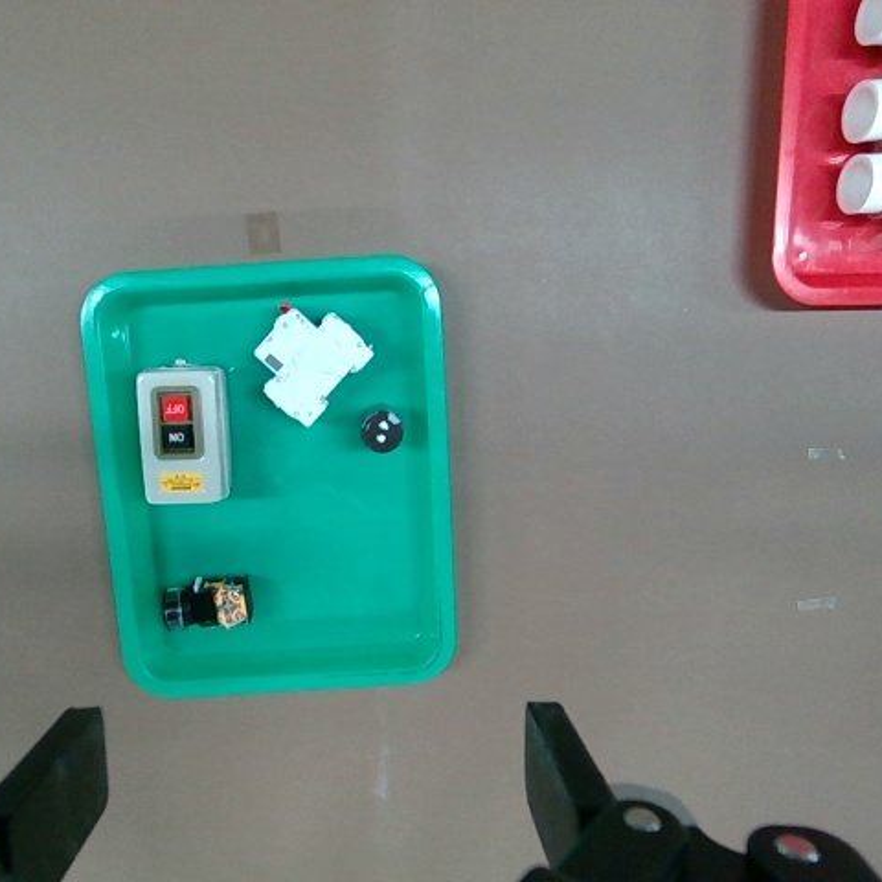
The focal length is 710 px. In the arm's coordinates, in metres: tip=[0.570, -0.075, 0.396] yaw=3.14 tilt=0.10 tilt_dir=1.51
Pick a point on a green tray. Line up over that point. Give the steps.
Green tray: at (432, 552)
Going straight down, the gripper lands at: (353, 435)
Offset right in the picture ~ 0.059 m
Offset up in the picture ~ -0.088 m
Picture right, in the arm's axes = (cos(yaw), sin(yaw)) = (cos(3.14), sin(3.14)) = (-1.000, 0.002)
Picture up, in the arm's axes = (-sin(yaw), cos(yaw)) = (-0.002, -1.000)
Move = offset right * picture right + offset up * picture up = 0.059 * (-1.000, 0.002) + (-0.088) * (-0.002, -1.000) = (-0.059, 0.088) m
New position = tip + move = (0.570, -0.075) + (-0.059, 0.088) = (0.511, 0.013) m
Distance to move = sqrt((-0.059)**2 + 0.088**2) = 0.106 m
Lined up to begin with (within 0.02 m)? 0.106 >= 0.02, so no
